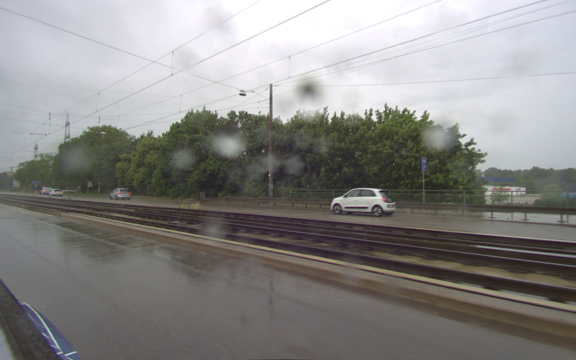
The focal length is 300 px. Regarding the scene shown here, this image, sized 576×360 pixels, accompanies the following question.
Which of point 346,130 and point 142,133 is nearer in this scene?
point 346,130

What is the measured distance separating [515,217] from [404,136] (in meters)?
10.4

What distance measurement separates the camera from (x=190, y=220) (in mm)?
11895

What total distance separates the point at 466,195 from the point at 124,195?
130ft

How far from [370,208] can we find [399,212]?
1558 mm

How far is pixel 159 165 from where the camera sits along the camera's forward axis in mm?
45566

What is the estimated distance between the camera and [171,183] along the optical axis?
45144mm

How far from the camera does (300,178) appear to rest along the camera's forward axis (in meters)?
31.3

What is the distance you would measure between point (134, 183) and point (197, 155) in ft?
59.3

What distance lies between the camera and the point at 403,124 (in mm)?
28109

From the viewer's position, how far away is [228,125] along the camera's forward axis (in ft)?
128

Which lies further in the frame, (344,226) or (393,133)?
(393,133)

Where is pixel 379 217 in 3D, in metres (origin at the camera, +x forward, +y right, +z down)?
(15.10, 4.83, 1.89)

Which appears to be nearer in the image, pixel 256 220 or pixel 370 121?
pixel 256 220

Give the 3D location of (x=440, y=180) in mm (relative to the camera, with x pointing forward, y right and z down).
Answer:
(21615, 11333, 127)

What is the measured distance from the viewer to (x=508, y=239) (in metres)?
7.67

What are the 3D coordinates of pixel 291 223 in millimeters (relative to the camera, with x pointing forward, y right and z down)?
(10517, 266, 1517)

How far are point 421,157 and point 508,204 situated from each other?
21.3 feet

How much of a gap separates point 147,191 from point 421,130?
4511 cm

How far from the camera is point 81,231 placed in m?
9.39

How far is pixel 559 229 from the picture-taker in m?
10.2

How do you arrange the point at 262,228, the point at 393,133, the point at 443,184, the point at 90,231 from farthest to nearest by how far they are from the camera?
the point at 262,228, the point at 393,133, the point at 443,184, the point at 90,231

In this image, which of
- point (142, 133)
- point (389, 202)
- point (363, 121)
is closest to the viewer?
point (389, 202)
